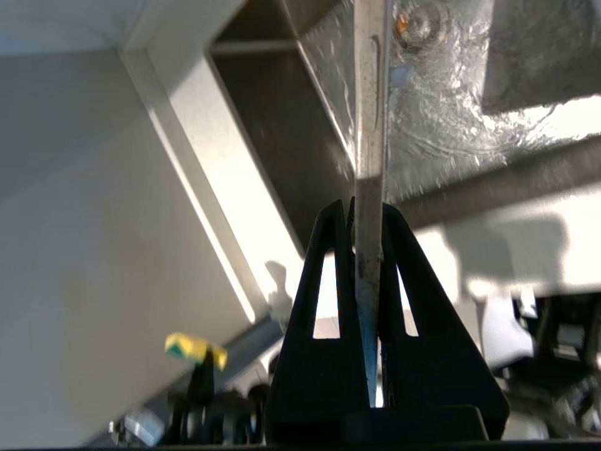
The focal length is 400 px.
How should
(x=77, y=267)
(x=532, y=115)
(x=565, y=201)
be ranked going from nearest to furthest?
(x=565, y=201) → (x=532, y=115) → (x=77, y=267)

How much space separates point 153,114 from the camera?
2.614 feet

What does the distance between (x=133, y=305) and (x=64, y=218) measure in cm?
18.5

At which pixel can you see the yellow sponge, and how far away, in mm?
[194, 348], 596 mm

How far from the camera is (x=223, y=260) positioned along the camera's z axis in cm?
81.2

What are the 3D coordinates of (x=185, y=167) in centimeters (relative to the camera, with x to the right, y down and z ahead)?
(-22.8, -11.5, 80.2)

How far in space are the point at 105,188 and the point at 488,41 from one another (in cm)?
67.6

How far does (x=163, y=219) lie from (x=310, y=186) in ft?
0.94

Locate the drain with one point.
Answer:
(416,25)

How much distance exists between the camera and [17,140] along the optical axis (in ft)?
2.19

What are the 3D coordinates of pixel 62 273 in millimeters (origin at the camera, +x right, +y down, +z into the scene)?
(-387, 78, 660)

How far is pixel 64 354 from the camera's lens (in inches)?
25.03

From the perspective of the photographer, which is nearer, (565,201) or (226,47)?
(565,201)

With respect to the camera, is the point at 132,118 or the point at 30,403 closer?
the point at 30,403

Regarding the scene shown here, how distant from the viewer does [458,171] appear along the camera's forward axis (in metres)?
0.66

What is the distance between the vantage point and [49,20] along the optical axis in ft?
1.81

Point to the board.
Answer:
(371, 125)

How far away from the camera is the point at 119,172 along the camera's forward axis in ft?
2.45

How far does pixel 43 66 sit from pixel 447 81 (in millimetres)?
654

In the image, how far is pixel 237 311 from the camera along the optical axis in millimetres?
817
